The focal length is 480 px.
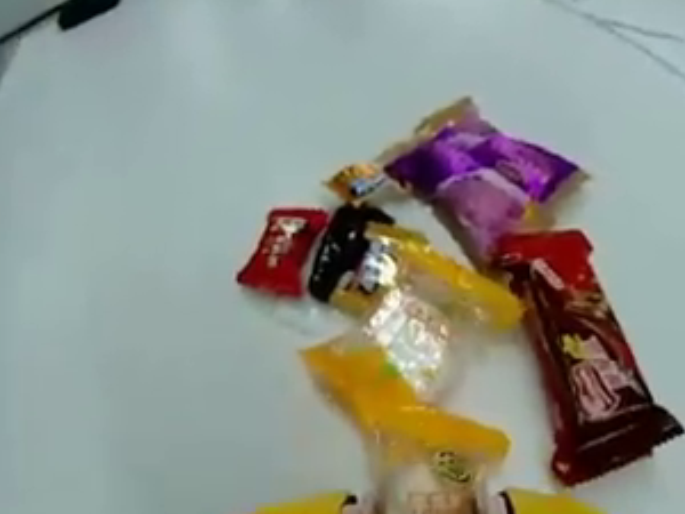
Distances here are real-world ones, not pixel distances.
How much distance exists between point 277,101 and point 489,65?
145mm

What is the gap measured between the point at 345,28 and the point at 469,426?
33.2 centimetres

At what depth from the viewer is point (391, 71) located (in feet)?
1.014

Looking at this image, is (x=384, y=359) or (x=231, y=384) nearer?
(x=384, y=359)

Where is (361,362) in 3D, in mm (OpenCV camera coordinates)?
(6, 35, 161)

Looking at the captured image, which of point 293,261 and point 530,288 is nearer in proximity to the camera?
point 530,288

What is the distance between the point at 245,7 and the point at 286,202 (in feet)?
0.988

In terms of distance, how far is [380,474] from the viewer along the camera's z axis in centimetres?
12.1

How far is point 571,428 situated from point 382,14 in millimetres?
358

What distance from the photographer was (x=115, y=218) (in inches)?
10.10

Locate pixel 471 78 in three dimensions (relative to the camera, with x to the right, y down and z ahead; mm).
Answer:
(81, -117, 293)

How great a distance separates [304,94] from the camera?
0.304 meters

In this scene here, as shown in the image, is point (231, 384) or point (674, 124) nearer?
point (231, 384)

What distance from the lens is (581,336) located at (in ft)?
0.469

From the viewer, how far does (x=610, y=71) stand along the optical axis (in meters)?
0.287

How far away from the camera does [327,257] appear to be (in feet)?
0.660

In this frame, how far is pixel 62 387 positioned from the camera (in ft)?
0.629

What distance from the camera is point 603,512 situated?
0.127 meters

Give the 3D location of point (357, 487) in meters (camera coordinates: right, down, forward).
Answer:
(0.003, 0.077, 0.150)

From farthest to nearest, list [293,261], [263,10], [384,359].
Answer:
1. [263,10]
2. [293,261]
3. [384,359]

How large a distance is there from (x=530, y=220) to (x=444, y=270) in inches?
1.83

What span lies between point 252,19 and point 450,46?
196 mm

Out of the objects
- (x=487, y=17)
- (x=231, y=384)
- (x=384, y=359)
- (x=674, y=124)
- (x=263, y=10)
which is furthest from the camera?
(x=263, y=10)
